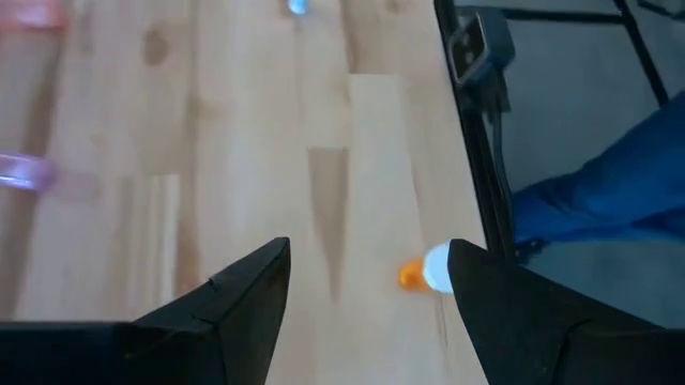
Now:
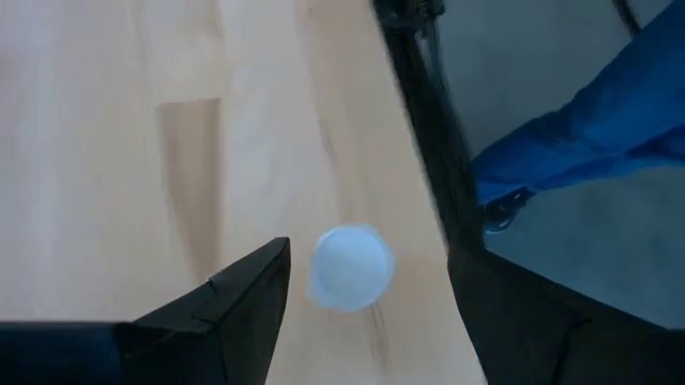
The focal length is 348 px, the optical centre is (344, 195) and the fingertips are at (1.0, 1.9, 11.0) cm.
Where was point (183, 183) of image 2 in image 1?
[322, 207]
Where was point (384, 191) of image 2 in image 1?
[451, 223]
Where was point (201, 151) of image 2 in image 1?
[335, 185]
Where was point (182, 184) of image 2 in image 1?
[322, 208]
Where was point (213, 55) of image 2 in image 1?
[344, 116]
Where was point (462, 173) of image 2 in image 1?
[507, 216]
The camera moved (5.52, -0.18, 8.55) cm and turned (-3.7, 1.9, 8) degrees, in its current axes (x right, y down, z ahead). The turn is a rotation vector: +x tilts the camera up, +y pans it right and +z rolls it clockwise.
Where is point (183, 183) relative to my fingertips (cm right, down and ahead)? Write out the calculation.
Match in image 1: (322, 207)
Lens distortion: small
Without the rotation = (322, 207) rotated by (3.7, -1.9, -8) degrees = (311, 188)
Disparity in x = 311 - 183 = 128 px
Pixels from centre = 311 - 344 = -33 px
Depth = (focal length * move right - pixels from centre * move ahead) / disparity = (348 * 5.52 - (-33) * 8.55) / 128 = (1920.96 - (-282.15)) / 128 = 2203.11 / 128 = 17.2 cm
Right of the camera = (x - centre x) * depth / focal length = (183 - 344) * 17.2 / 348 = -8.0 cm
Down from the camera = (y - centre y) * depth / focal length = (183 - 195) * 17.2 / 348 = -0.6 cm
From the fingertips = (right, down, depth) - fingertips = (-8.0, -0.6, 17.2) - (1.0, 1.9, 11.0) = (-9.0, -2.5, 6.2) cm
Is that point where the fingertips would close? no
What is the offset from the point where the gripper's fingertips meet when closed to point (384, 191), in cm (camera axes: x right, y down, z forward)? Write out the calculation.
Match in image 1: (451, 223)
Lens distortion: small
Without the rotation = (451, 223) rotated by (3.7, -1.9, -8) degrees = (440, 186)
Disparity in x = 440 - 384 = 56 px
Pixels from centre = 440 - 344 = 96 px
Depth = (focal length * move right - pixels from centre * move ahead) / disparity = (348 * 5.52 - 96 * 8.55) / 56 = (1920.96 - 820.8) / 56 = 1100.16 / 56 = 19.6 cm
Right of the camera = (x - centre x) * depth / focal length = (384 - 344) * 19.6 / 348 = 2.3 cm
Down from the camera = (y - centre y) * depth / focal length = (191 - 195) * 19.6 / 348 = -0.2 cm
From the fingertips = (right, down, depth) - fingertips = (2.3, -0.2, 19.6) - (1.0, 1.9, 11.0) = (1.3, -2.1, 8.6) cm
Is that point where the fingertips would close? no
